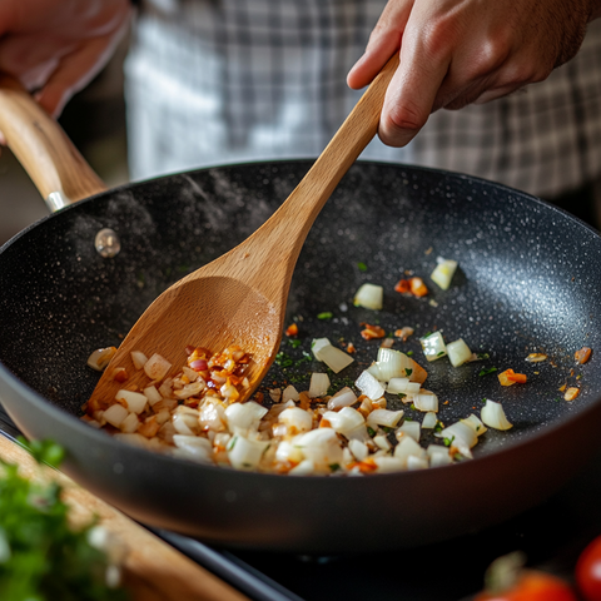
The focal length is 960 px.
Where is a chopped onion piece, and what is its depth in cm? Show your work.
Pixel: (321, 447)
Edges: (297, 437), (341, 456)
Size in the image = √((341 − 297)² + (456 − 437)²) = 48 px
Real size ≈ 1.8 cm
Distance from the camera = focal length × real size ÷ size in the image = 960 × 1.8 ÷ 48 = 36.0 cm
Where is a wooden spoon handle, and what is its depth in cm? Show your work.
Pixel: (329, 168)
Edges: (277, 248), (397, 53)
Size in the image = √((397 − 277)² + (248 − 53)²) = 229 px
Real size ≈ 10.3 cm
Distance from the camera = focal length × real size ÷ size in the image = 960 × 10.3 ÷ 229 = 43.2 cm
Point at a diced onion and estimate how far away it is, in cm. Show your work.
Pixel: (333, 357)
Edges: (313, 349), (349, 363)
Size in the image = √((349 − 313)² + (363 − 349)²) = 39 px
Real size ≈ 1.8 cm
Distance from the camera = focal length × real size ÷ size in the image = 960 × 1.8 ÷ 39 = 44.3 cm
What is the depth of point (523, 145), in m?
0.61
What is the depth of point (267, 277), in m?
0.43
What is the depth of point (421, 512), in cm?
32.0
